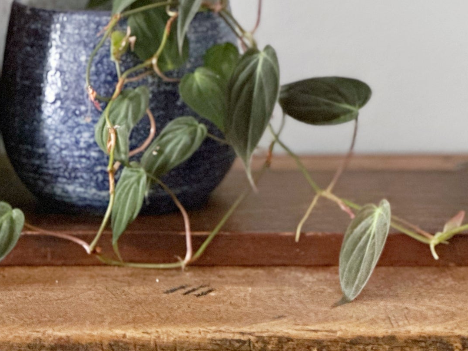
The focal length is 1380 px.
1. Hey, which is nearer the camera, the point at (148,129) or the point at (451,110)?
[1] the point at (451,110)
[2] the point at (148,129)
[2] the point at (148,129)
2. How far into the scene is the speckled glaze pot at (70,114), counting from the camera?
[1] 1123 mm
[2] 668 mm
[2] 668 mm
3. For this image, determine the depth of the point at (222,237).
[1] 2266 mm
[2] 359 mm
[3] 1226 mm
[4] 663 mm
[4] 663 mm
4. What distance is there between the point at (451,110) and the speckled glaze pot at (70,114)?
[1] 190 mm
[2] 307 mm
[2] 307 mm
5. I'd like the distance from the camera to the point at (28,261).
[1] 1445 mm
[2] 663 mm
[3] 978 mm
[2] 663 mm
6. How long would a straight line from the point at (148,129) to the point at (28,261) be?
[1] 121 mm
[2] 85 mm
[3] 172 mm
[2] 85 mm
